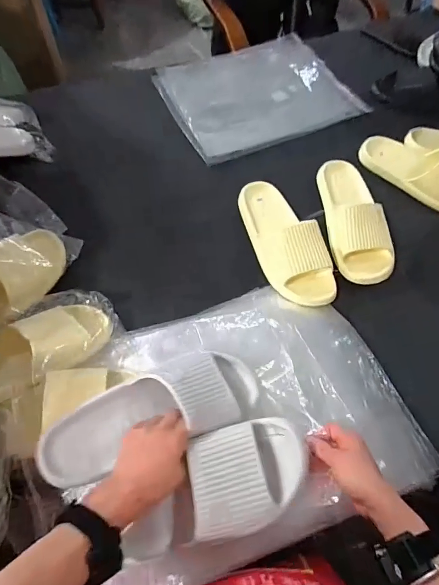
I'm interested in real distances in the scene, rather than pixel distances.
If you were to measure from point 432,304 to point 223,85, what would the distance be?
64.7 centimetres

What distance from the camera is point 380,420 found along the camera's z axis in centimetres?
52.2

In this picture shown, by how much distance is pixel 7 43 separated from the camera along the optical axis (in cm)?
147.0

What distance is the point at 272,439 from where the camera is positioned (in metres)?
0.477

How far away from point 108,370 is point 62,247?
0.245 meters

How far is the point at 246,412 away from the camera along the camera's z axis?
1.723 feet

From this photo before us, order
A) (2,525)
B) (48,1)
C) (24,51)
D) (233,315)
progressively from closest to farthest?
(2,525), (233,315), (24,51), (48,1)

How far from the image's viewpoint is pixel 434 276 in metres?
0.678

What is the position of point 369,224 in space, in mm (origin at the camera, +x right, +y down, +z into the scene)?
(258, -116, 656)

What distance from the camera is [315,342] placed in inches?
22.63

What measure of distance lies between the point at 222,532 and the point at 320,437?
0.167 m

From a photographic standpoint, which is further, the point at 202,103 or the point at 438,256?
the point at 202,103

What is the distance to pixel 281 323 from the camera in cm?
56.9

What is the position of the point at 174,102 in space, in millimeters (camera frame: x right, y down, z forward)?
(-99, -416, 835)

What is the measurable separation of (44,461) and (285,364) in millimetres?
329

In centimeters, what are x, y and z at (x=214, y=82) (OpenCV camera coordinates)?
(-1.1, -48.0, 87.2)

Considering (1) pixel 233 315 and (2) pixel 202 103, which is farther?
(2) pixel 202 103

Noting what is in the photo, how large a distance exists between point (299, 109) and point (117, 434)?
0.760m

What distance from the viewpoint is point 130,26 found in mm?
2310

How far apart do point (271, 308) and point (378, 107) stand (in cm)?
59.7

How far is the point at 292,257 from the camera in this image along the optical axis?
0.622 m

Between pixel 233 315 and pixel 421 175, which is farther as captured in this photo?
pixel 421 175

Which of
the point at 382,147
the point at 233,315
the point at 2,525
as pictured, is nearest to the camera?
the point at 2,525
